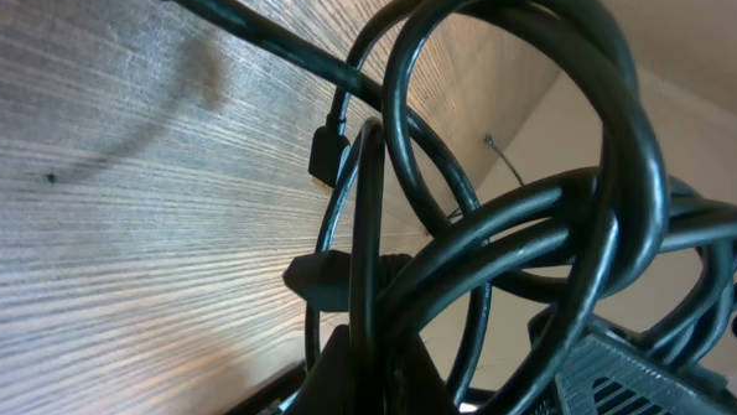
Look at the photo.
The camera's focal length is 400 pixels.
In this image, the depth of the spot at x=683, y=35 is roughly 0.646 m.
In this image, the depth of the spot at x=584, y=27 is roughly 0.074 m.
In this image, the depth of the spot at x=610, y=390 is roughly 0.115 m.
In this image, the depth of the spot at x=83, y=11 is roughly 0.100 m.
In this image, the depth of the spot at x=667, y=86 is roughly 0.771 m.
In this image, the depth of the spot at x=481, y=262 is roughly 0.085 m.
